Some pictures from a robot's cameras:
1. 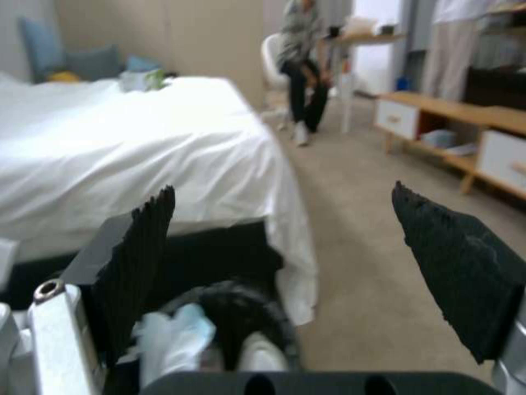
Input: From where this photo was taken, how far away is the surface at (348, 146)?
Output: 2.61m
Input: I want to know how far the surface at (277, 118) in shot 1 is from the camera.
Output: 3.46m
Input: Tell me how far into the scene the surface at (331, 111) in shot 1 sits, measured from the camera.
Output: 3.88m
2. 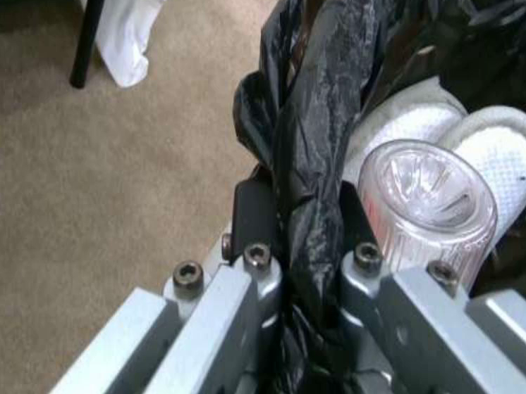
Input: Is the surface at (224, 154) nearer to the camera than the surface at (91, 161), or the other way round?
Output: The surface at (91, 161)
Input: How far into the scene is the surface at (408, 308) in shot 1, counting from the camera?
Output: 1.03m
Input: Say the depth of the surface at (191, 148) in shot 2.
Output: 0.74m
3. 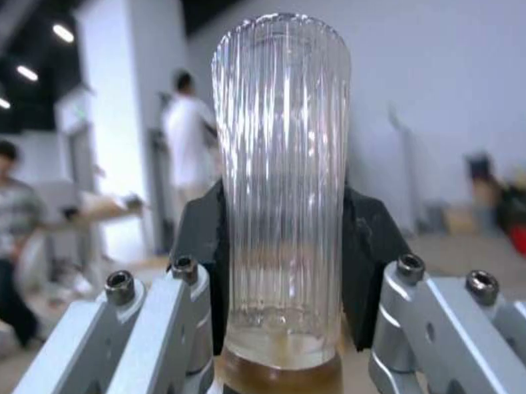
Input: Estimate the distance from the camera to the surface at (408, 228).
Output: 4.06m
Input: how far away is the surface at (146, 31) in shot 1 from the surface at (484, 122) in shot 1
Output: 3.32m
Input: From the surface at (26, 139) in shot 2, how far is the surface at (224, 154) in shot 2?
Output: 0.38m
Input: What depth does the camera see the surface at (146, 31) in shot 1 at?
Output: 3.15m
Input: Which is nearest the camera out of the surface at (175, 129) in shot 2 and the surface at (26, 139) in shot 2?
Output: The surface at (26, 139) in shot 2
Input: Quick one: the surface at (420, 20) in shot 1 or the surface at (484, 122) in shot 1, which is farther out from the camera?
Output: The surface at (420, 20) in shot 1
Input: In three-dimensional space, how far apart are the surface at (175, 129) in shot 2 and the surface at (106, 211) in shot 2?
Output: 0.22m
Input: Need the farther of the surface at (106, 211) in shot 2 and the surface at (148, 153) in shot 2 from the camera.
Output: The surface at (148, 153) in shot 2
